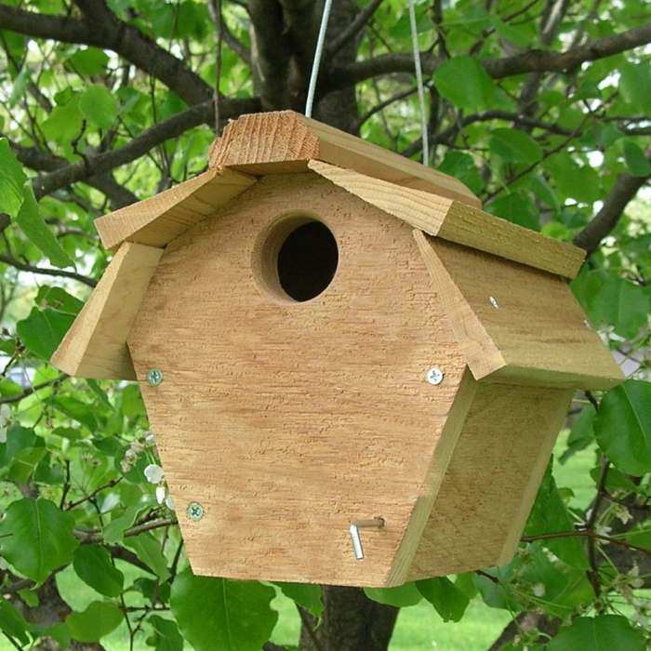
(1) is the rough cut cedar board @ (x=298, y=391) thinner than 8 inches across
(Y/N)
Solution: Y
(2) How far would I have to move to get from the rough cut cedar board @ (x=298, y=391) to the angled roof eave @ (x=458, y=222) in a straight line?
Solution: about 4.1 inches
(3) Let's figure out how wide the nest box @ (x=340, y=358) is.
Solution: about 8.8 inches
